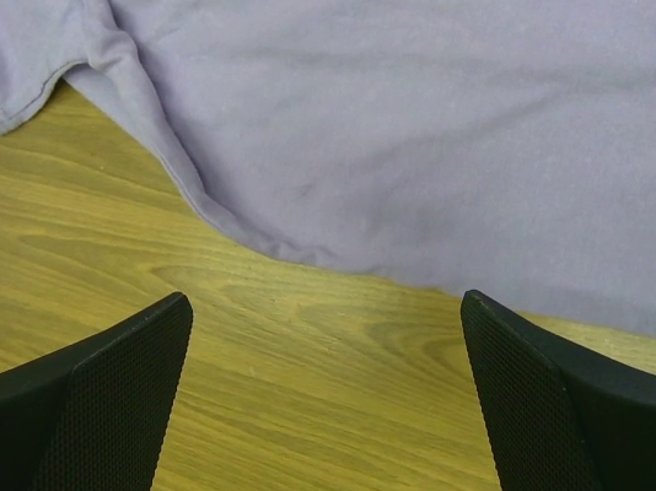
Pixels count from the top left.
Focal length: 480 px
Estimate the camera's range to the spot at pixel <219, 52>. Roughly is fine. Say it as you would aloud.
twenty-four centimetres

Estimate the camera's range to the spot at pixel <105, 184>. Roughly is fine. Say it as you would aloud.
twenty-eight centimetres

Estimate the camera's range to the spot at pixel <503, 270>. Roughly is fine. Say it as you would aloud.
twenty-one centimetres

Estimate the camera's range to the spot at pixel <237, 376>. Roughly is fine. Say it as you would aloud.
twenty-seven centimetres

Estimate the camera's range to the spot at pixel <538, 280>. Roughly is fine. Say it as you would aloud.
twenty-one centimetres

